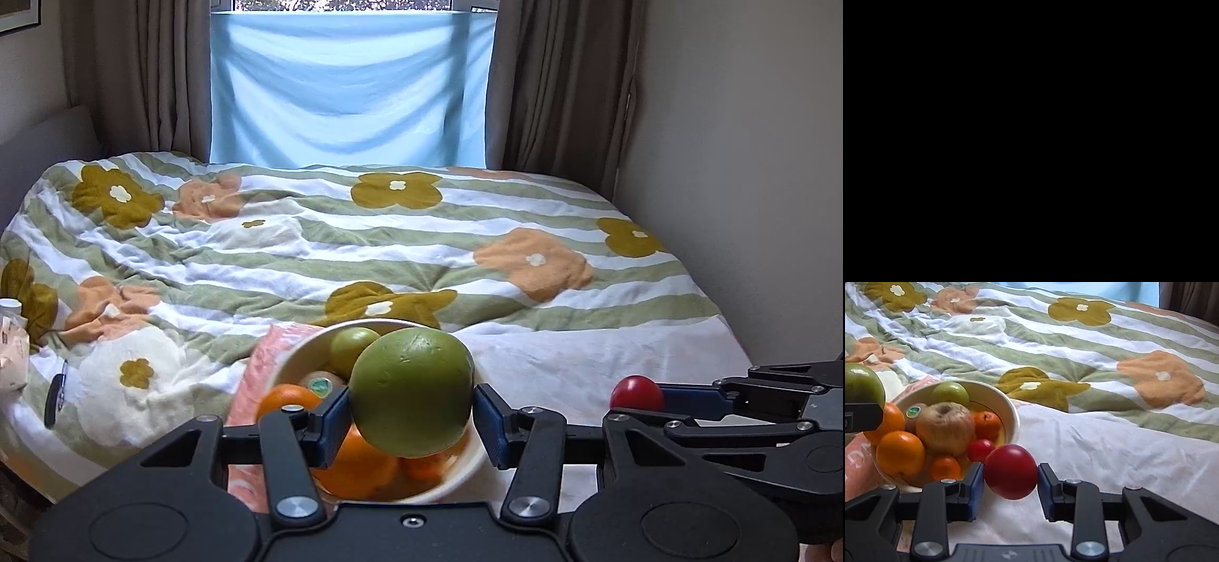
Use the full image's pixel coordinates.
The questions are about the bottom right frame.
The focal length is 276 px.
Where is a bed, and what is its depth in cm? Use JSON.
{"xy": [1116, 435], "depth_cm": 36.7}
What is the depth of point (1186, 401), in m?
0.67
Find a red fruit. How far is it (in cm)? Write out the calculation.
Pixel: (1011, 471)
Opposite edges: (996, 448), (1025, 496)
Span in pixels = √((1025 - 996)² + (496 - 448)²) = 56 px
Physical span ≈ 3.0 cm
Distance = focal length · physical span / span in pixels = 276 · 3.0 / 56 = 14.8 cm
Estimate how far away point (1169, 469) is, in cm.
31.0
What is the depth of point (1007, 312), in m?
1.06
